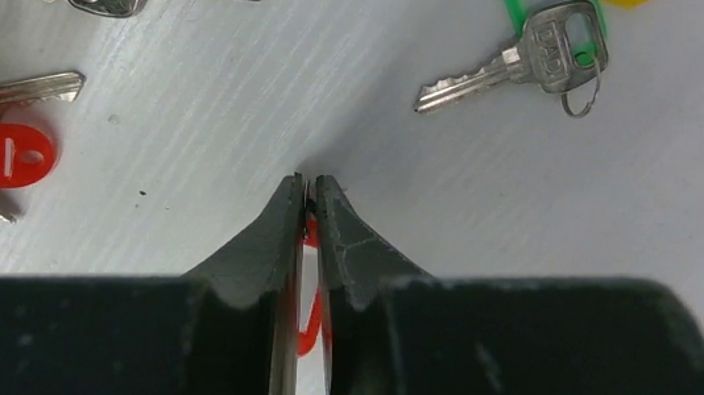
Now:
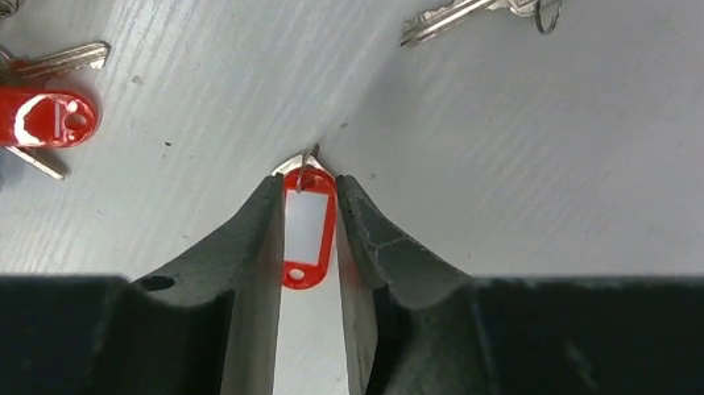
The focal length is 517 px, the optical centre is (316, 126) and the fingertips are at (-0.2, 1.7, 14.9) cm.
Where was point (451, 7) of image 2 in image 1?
[474, 76]
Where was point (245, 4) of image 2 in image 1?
[249, 48]
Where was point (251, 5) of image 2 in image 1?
[255, 50]
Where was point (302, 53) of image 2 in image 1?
[307, 108]
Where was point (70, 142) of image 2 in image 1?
[29, 182]
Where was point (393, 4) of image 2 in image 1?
[412, 65]
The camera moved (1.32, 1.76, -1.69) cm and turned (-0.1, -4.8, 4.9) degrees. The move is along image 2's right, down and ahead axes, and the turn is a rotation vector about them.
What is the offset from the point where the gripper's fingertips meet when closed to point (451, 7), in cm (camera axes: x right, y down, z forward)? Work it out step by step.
Match in image 1: (474, 76)
Lens distortion: small
Without the rotation = (474, 76) rotated by (0.1, 4.8, -4.9) degrees = (518, 58)
Parallax in x = 518 − 451 = 67 px
Pixels from centre = 518 − 316 = 202 px
Depth = (focal length × move right − pixels from centre × move ahead) ÷ parallax = (517 × 1.32 − 202 × (-1.69)) ÷ 67 = (682.44 − (-341.38)) ÷ 67 = 1023.82 ÷ 67 = 15.3 cm
Right of the camera = (x − centre x) × depth ÷ focal length = (451 − 316) × 15.3 ÷ 517 = 4.0 cm
Down from the camera = (y − centre y) × depth ÷ focal length = (7 − 126) × 15.3 ÷ 517 = -3.5 cm
Offset = (right, down, depth) − fingertips = (4.0, -3.5, 15.3) − (-0.2, 1.7, 14.9) = (4.2, -5.2, 0.4) cm
If I closed now, would that point be between the fingertips? no
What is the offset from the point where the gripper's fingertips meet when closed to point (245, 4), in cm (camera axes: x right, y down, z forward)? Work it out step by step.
Match in image 1: (249, 48)
Lens distortion: small
Without the rotation = (249, 48) rotated by (0.1, 4.8, -4.9) degrees = (286, 52)
Parallax in y = 52 − 4 = 48 px
Pixels from centre = 52 − 126 = -74 px
Depth = (focal length × move down − pixels from centre × move ahead) ÷ parallax = (517 × 1.76 − (-74) × (-1.69)) ÷ 48 = (909.92 − 125.06) ÷ 48 = 784.86 ÷ 48 = 16.4 cm
Right of the camera = (x − centre x) × depth ÷ focal length = (245 − 316) × 16.4 ÷ 517 = -2.3 cm
Down from the camera = (y − centre y) × depth ÷ focal length = (4 − 126) × 16.4 ÷ 517 = -3.9 cm
Offset = (right, down, depth) − fingertips = (-2.3, -3.9, 16.4) − (-0.2, 1.7, 14.9) = (-2.1, -5.6, 1.5) cm
If I closed now, would that point be between the fingertips? no
